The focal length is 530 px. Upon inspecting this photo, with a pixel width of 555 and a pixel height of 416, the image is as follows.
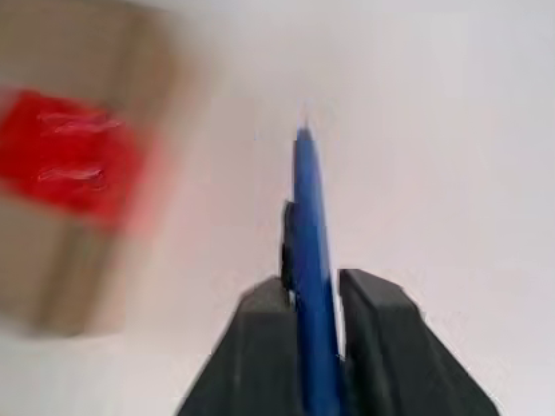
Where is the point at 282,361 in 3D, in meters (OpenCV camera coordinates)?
(0.001, 0.019, 0.065)

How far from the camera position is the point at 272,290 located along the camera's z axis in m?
0.084

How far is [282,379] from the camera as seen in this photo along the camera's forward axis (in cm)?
6.3

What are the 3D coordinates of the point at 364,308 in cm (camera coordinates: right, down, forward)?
(1.2, 1.4, 7.5)

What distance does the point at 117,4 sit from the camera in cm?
23.3

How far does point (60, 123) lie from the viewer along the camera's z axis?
227 millimetres

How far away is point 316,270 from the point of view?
0.086 m

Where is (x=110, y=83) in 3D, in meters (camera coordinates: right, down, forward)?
(-0.070, -0.052, 0.228)

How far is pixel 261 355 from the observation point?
0.217ft

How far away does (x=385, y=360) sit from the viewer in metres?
0.066

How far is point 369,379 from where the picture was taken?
0.215ft

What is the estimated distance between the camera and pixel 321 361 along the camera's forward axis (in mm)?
70
